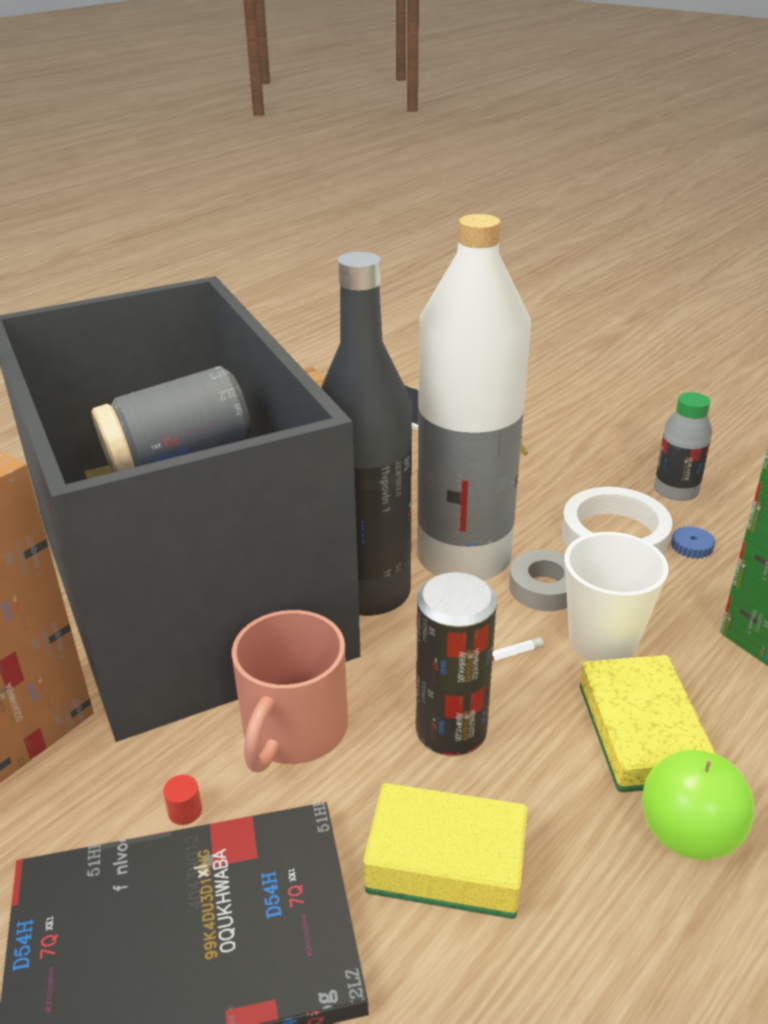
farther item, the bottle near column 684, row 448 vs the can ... The bottle
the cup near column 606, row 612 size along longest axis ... 10 cm
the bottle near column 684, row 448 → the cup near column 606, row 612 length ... 27 cm
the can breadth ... 5 cm
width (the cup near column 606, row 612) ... 7 cm
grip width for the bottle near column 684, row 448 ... 4 cm
